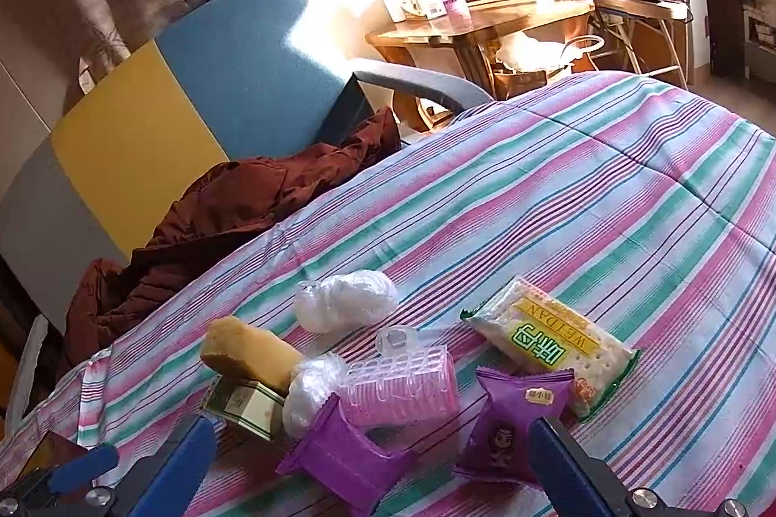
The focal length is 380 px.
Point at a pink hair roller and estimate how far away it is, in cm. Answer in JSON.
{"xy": [403, 387], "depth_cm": 20.3}
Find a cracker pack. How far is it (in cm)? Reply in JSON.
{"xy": [549, 344], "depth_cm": 19.4}
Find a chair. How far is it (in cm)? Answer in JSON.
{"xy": [178, 125], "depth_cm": 73.2}
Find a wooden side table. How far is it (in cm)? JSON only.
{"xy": [482, 22], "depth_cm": 67.2}
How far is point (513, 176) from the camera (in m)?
0.324
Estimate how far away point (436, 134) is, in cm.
42.0
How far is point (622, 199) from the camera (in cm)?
25.7
